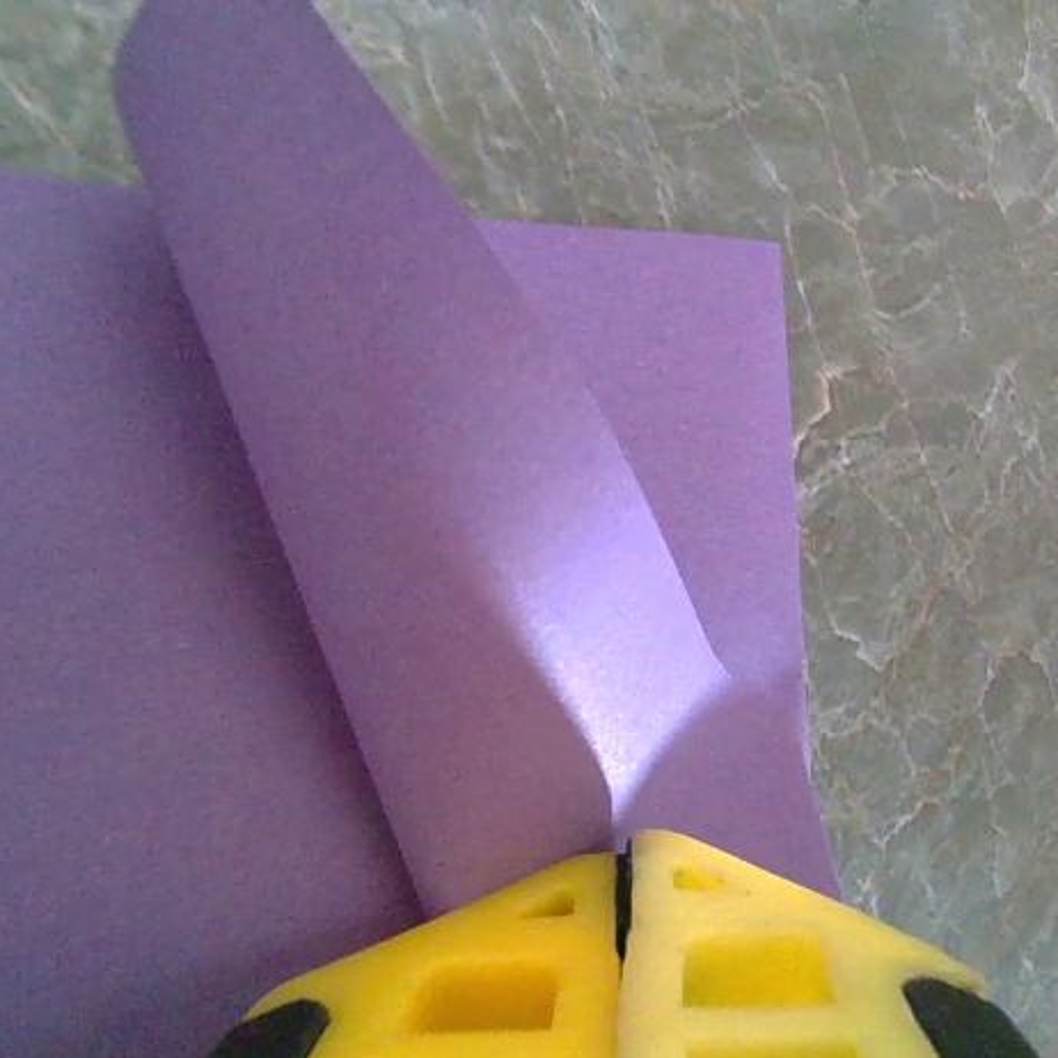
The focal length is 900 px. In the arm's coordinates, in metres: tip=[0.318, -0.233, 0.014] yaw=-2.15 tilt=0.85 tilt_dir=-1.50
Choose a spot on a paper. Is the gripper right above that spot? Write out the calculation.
Paper: pixel (88, 573)
Where the gripper would land: (613, 876)
Offset right in the picture: about -0.049 m
Offset up in the picture: about 0.033 m
Picture right, in the arm's axes = (cos(yaw), sin(yaw)) = (cos(-2.15), sin(-2.15)) = (-0.547, -0.837)
Picture up, in the arm's axes = (-sin(yaw), cos(yaw)) = (0.837, -0.547)
Move = offset right * picture right + offset up * picture up = -0.049 * (-0.547, -0.837) + 0.033 * (0.837, -0.547) = (0.054, 0.023) m
Goal = tip + move = (0.318, -0.233) + (0.054, 0.023) = (0.372, -0.210) m
Length of the move = sqrt(0.054^2 + 0.023^2) = 0.059 m
Lined up (within 0.02 m)? 0.059 >= 0.02, so no
